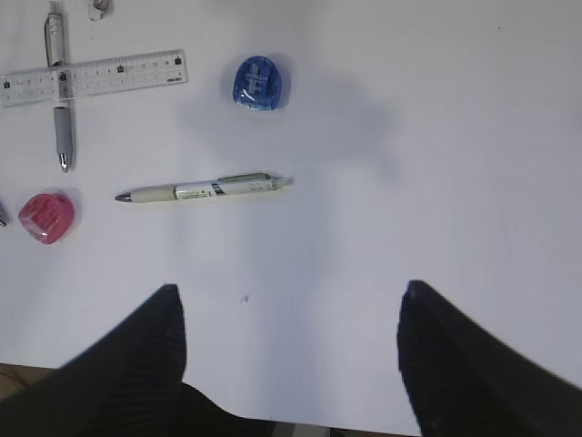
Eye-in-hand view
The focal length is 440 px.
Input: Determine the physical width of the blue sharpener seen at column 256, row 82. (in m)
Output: 0.038 metres
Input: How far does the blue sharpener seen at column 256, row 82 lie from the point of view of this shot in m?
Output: 0.354 metres
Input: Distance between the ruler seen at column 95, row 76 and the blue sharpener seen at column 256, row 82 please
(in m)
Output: 0.148 metres
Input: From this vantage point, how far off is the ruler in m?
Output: 0.391 metres
